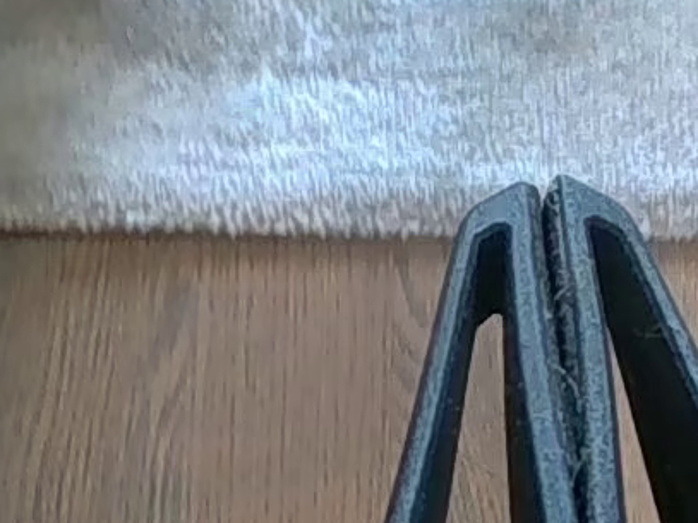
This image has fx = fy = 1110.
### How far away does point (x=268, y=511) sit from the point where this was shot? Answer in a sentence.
The range from the camera to point (x=268, y=511) is 0.66 meters.

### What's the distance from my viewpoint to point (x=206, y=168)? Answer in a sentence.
In this image, the depth of point (x=206, y=168) is roughly 0.71 meters.

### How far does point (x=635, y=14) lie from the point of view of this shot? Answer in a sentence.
The depth of point (x=635, y=14) is 0.71 meters.

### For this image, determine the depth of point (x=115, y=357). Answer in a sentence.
The scene depth at point (x=115, y=357) is 0.70 meters.

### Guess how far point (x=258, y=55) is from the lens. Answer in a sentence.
The range from the camera to point (x=258, y=55) is 0.73 meters.

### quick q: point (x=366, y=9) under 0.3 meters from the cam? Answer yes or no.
No.

